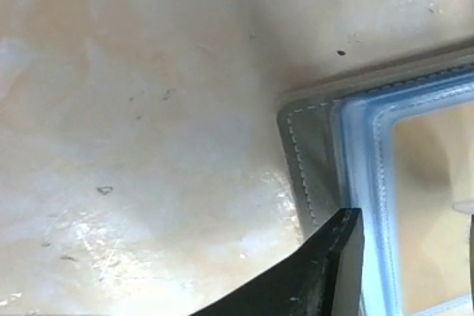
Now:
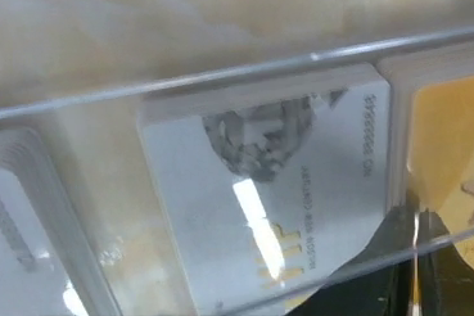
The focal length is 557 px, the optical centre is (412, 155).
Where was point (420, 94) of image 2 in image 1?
moved
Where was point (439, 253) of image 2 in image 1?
on the gripper
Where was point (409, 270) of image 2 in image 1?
on the gripper
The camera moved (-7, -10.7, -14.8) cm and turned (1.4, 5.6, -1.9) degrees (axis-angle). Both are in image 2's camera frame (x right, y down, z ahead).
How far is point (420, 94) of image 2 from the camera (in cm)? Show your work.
Match in image 1: it moved, so can't triangulate
Depth ~ 13.1 cm
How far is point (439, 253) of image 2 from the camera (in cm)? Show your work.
Match in image 1: it moves with the camera, so can't triangulate
Depth ~ 10.9 cm
